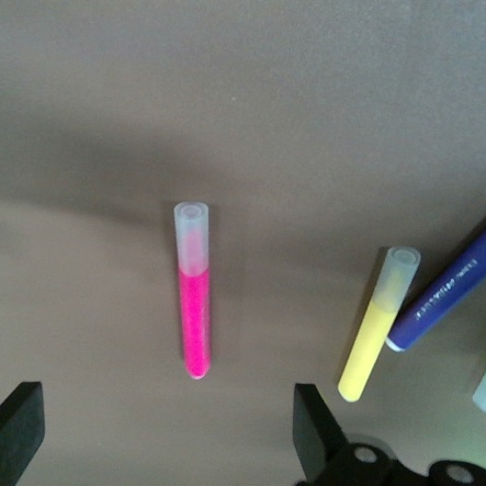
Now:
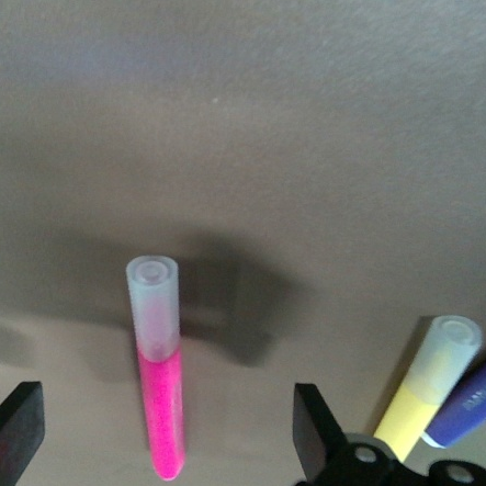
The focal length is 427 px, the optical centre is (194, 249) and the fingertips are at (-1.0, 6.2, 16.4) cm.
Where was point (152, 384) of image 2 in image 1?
[188, 294]
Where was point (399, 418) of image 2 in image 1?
[370, 327]
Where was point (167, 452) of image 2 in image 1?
[197, 352]
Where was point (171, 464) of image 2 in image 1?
[200, 363]
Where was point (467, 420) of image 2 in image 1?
[419, 327]
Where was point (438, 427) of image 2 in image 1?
[397, 333]
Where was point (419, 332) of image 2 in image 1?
[380, 260]
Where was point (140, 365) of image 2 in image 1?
[180, 278]
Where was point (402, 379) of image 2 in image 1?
[370, 296]
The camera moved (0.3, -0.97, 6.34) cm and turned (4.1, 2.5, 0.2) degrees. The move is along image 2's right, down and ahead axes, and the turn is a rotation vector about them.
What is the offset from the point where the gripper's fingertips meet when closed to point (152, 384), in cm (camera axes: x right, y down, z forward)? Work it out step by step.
Same point in image 1: (188, 294)
Lens distortion: small
Corrected for the turn = (188, 294) rotated by (-4.1, -2.5, -0.2) degrees = (169, 325)
Parallax in y = 325 - 384 = -59 px
Pixels from centre = 325 - 249 = 76 px
Depth = (focal length × move down - pixels from centre × move ahead) / parallax = (427 × (-0.97) - 76 × 6.34) / (-59) = (-414.19 - 481.84) / (-59) = -896.03 / (-59) = 15.2 cm
Right of the camera = (x - centre x) × depth / focal length = (152 - 194) × 15.2 / 427 = -1.5 cm
Down from the camera = (y - centre y) × depth / focal length = (384 - 249) × 15.2 / 427 = 4.8 cm
From the fingertips = (right, down, depth) - fingertips = (-1.5, 4.8, 15.2) - (-1.0, 6.2, 16.4) = (-0.5, -1.4, -1.2) cm
Would closing now pinch that exact spot? maybe
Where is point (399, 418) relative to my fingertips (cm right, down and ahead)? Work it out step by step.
Same point in image 1: (370, 327)
Lens distortion: small
Corrected for the turn = (370, 327) rotated by (-4.1, -2.5, -0.2) degrees = (351, 357)
Parallax in y = 357 - 418 = -61 px
Pixels from centre = 357 - 249 = 108 px
Depth = (focal length × move down - pixels from centre × move ahead) / parallax = (427 × (-0.97) - 108 × 6.34) / (-61) = (-414.19 - 684.72) / (-61) = -1098.91 / (-61) = 18.0 cm
Right of the camera = (x - centre x) × depth / focal length = (399 - 194) × 18.0 / 427 = 8.6 cm
Down from the camera = (y - centre y) × depth / focal length = (418 - 249) × 18.0 / 427 = 7.1 cm
From the fingertips = (right, down, depth) - fingertips = (8.6, 7.1, 18.0) - (-1.0, 6.2, 16.4) = (9.6, 0.9, 1.6) cm
Would closing now pinch that exact spot? no
